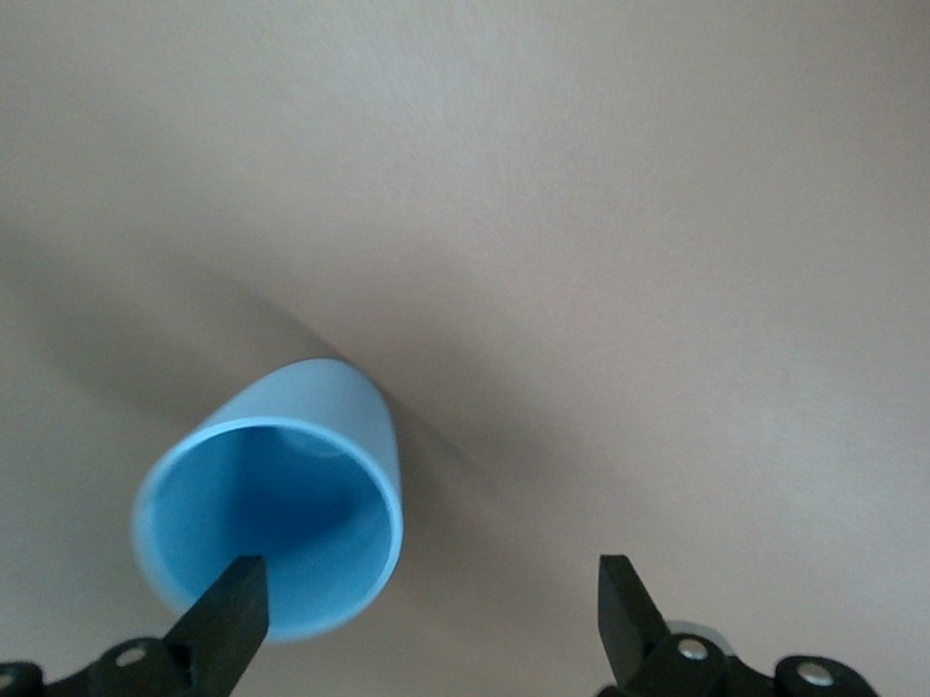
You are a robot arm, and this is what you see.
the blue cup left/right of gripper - left
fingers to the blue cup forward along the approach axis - 9.5 cm
